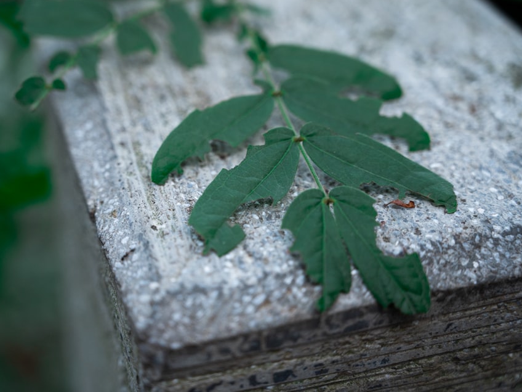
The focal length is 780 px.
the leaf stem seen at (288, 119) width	2 millimeters
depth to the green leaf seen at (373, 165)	233 millimeters
